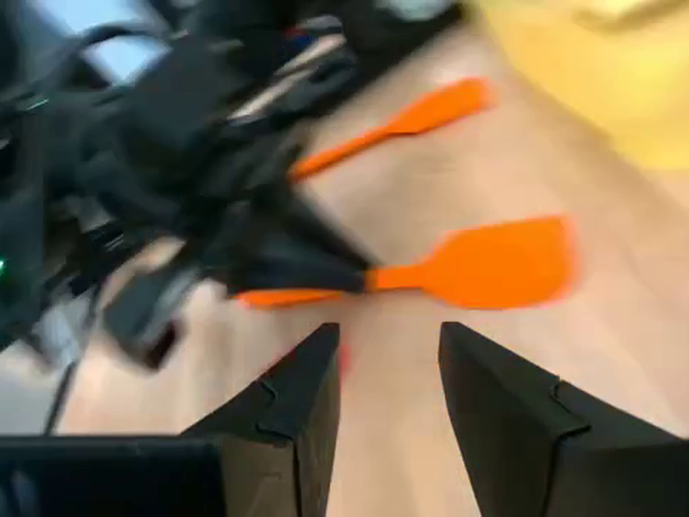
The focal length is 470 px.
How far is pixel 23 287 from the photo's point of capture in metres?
0.225

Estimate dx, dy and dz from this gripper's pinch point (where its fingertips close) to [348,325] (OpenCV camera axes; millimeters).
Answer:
(-8, 16, 134)

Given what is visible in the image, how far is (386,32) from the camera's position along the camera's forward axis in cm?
37.8

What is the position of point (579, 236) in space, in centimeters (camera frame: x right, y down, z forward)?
(10.1, -1.0, 19.9)

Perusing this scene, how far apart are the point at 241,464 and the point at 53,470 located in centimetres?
1.4

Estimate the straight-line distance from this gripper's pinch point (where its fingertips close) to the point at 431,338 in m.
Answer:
0.105

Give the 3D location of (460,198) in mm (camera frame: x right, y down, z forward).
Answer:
(63, -33, 253)

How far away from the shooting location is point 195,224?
23.0 cm

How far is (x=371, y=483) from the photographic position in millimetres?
183

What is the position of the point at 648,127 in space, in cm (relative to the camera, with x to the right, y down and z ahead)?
(13.1, -5.7, 19.9)

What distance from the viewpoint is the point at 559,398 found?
2.64 inches

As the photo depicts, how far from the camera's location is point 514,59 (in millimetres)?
294

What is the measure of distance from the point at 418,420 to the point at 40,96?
0.229m

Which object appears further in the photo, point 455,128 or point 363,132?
point 363,132

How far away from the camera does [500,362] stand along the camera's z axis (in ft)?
0.265

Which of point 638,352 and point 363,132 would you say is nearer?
point 638,352

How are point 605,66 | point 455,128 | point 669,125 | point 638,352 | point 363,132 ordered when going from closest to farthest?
point 638,352
point 669,125
point 605,66
point 455,128
point 363,132

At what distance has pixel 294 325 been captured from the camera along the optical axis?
0.869ft

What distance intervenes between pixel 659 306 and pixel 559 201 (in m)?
0.069

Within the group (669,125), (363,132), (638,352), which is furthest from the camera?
(363,132)

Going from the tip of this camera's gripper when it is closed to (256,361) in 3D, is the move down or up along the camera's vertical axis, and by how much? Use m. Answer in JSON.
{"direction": "down", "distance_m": 0.040}

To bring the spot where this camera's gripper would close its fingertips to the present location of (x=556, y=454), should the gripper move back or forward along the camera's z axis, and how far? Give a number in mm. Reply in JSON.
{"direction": "back", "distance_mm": 52}

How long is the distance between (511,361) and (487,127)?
8.84 inches

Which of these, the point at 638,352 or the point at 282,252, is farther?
the point at 282,252

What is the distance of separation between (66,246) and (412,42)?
30.2cm

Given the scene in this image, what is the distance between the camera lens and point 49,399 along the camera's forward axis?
0.376m

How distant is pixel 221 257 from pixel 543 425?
18.7 cm
